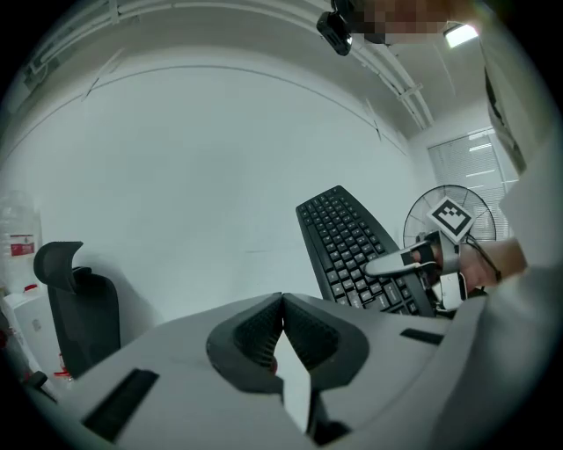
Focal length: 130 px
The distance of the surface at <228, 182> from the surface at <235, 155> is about 119 millimeters.
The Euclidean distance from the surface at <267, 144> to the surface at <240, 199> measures 279 millimeters.
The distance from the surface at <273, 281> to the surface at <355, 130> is 1113 millimeters.
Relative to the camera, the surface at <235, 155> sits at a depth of 475 millimeters.
